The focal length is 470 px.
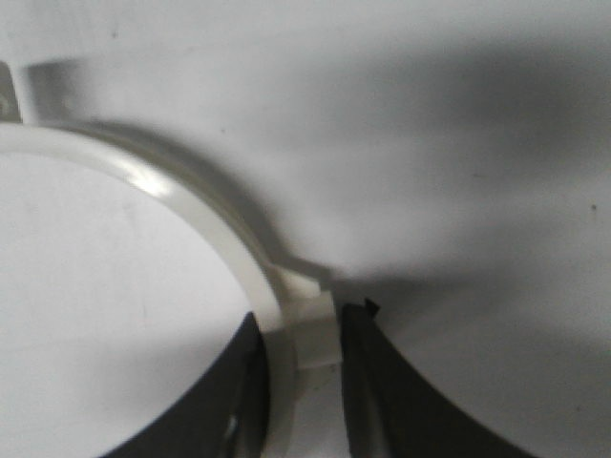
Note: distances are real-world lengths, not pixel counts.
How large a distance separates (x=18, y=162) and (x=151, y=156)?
0.145 feet

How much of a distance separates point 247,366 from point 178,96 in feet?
0.242

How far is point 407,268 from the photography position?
127 millimetres

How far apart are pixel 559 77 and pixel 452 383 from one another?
85 millimetres

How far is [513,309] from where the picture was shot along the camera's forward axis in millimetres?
128

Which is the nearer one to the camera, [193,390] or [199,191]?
[193,390]

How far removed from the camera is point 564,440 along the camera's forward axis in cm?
13.2

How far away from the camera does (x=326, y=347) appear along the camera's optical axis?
0.351 feet

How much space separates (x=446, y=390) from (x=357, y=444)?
7.8 centimetres

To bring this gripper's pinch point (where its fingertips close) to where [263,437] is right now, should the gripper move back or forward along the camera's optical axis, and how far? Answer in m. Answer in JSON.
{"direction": "back", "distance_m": 0.051}

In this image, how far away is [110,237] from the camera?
0.428 ft

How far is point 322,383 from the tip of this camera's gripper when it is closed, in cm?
2.0

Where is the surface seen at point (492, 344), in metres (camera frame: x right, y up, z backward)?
(0.052, -0.035, -0.129)

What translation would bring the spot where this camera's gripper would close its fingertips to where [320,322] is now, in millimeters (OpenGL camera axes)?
(1, 8, 8)

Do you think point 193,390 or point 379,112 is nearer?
point 193,390

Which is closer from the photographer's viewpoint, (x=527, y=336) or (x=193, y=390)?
(x=193, y=390)

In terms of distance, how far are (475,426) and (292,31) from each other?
98 mm

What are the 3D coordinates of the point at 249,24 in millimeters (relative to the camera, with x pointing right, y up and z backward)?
(-13, 49, -121)

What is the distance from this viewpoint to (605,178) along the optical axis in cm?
12.2

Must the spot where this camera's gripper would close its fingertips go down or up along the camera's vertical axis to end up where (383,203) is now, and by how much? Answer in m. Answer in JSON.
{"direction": "up", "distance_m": 0.036}

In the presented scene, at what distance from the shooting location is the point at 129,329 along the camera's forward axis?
0.439 ft

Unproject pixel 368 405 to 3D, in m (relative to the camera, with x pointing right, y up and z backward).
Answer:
(0.010, -0.029, -0.073)

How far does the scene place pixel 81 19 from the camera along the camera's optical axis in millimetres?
122

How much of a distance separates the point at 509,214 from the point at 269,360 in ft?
0.248

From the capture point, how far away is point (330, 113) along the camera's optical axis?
0.403 feet
